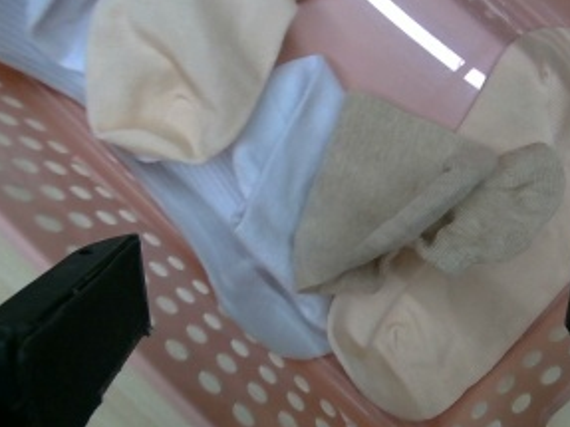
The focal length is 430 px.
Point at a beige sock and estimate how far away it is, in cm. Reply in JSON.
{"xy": [400, 169], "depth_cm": 16.9}
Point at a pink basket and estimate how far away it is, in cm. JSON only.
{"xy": [0, 132], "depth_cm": 16.7}
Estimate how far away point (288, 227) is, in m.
0.172
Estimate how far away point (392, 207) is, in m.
0.160
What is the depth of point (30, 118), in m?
0.195
